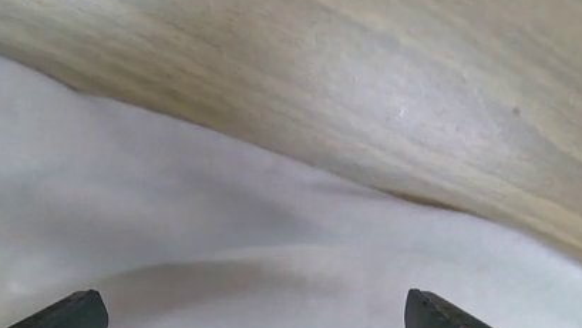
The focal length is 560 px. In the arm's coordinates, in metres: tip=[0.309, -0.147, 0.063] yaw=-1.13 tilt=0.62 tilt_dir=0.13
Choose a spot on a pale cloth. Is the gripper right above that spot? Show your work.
Pale cloth: at (245, 321)
Going straight down, the gripper lands at: (228, 246)
Gap right in the picture ≈ 0.006 m
Gap up in the picture ≈ -0.029 m
Picture right, in the arm's axes = (cos(yaw), sin(yaw)) = (cos(-1.13), sin(-1.13)) = (0.427, -0.904)
Picture up, in the arm's axes = (-sin(yaw), cos(yaw)) = (0.904, 0.427)
Move = gap right * picture right + gap up * picture up = 0.006 * (0.427, -0.904) + (-0.029) * (0.904, 0.427) = (-0.024, -0.018) m
Goal = tip + move = (0.309, -0.147) + (-0.024, -0.018) = (0.285, -0.165) m
Distance to move = sqrt((-0.024)^2 + (-0.018)^2) = 0.030 m
Lined up (within 0.02 m)? 0.030 >= 0.02, so no
